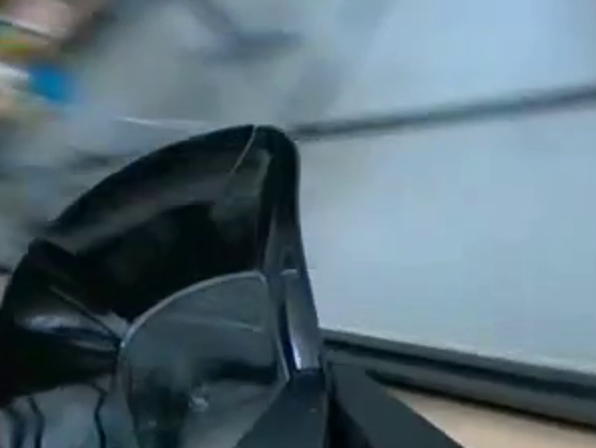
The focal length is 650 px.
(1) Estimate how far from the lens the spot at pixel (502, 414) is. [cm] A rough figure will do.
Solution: 30 centimeters
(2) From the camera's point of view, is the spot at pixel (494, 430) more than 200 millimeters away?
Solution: Yes
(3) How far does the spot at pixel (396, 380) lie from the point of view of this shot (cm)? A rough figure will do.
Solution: 34 centimeters
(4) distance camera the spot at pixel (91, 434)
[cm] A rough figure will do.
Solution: 14 centimeters
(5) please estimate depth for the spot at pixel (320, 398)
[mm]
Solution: 89 millimeters
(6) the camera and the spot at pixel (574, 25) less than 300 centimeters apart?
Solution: Yes
